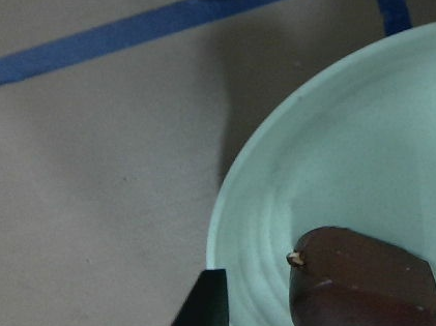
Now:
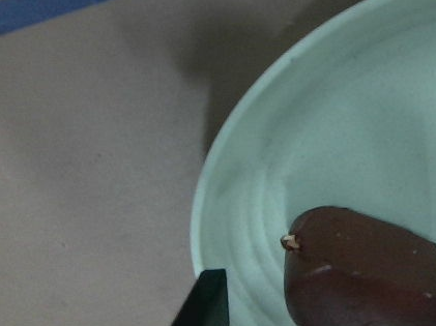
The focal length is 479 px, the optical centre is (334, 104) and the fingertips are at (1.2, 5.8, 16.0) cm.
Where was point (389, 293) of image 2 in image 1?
[384, 306]
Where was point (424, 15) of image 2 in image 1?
[414, 58]
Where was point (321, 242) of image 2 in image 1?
[323, 259]
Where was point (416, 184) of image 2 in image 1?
[410, 207]
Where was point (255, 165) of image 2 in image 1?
[264, 188]
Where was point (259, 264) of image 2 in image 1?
[266, 279]
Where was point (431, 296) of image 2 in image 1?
[423, 309]
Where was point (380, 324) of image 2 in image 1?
out of view
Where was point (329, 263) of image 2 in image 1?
[330, 278]
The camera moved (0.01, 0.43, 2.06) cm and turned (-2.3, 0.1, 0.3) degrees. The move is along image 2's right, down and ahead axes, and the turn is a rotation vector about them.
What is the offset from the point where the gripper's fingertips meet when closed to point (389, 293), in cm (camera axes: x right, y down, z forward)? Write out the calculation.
Match in image 1: (384, 306)
Lens distortion: small
With the camera's turn undone = (384, 306) rotated by (2.3, -0.1, -0.3) degrees = (383, 283)
Parallax in y = 283 − 293 = -10 px
Pixels from centre = 283 − 104 = 179 px
Depth = (focal length × move down − pixels from centre × move ahead) ÷ parallax = (479 × 0.43 − 179 × 2.06) ÷ (-10) = (205.97 − 368.74) ÷ (-10) = -162.77 ÷ (-10) = 16.3 cm
Right of the camera = (x − centre x) × depth ÷ focal length = (389 − 334) × 16.3 ÷ 479 = 1.9 cm
Down from the camera = (y − centre y) × depth ÷ focal length = (293 − 104) × 16.3 ÷ 479 = 6.4 cm
Offset = (right, down, depth) − fingertips = (1.9, 6.4, 16.3) − (1.2, 5.8, 16.0) = (0.7, 0.6, 0.3) cm
If I closed now, would that point be between the fingertips? yes
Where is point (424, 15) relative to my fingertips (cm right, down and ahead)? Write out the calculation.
Match in image 1: (414, 58)
Lens distortion: small
With the camera's turn undone = (414, 58) rotated by (2.3, -0.1, -0.3) degrees = (413, 38)
Parallax in y = 38 − 15 = 23 px
Pixels from centre = 38 − 104 = -66 px
Depth = (focal length × move down − pixels from centre × move ahead) ÷ parallax = (479 × 0.43 − (-66) × 2.06) ÷ 23 = (205.97 − (-135.96)) ÷ 23 = 341.93 ÷ 23 = 14.9 cm
Right of the camera = (x − centre x) × depth ÷ focal length = (424 − 334) × 14.9 ÷ 479 = 2.8 cm
Down from the camera = (y − centre y) × depth ÷ focal length = (15 − 104) × 14.9 ÷ 479 = -2.8 cm
Offset = (right, down, depth) − fingertips = (2.8, -2.8, 14.9) − (1.2, 5.8, 16.0) = (1.6, -8.6, -1.1) cm
If I closed now, would that point be between the fingertips? no
